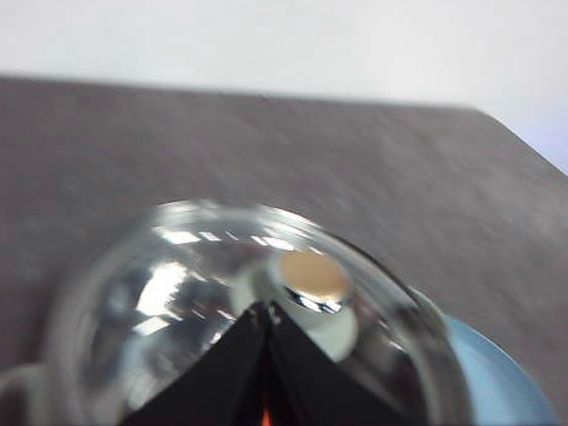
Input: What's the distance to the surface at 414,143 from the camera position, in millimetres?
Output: 959mm.
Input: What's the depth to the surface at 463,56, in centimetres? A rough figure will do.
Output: 104cm.
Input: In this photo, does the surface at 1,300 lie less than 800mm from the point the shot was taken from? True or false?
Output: True.
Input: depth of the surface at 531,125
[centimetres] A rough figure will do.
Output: 126cm.
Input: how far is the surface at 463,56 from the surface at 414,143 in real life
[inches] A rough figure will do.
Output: 8in.
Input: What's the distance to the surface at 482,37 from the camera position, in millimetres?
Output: 1025mm.
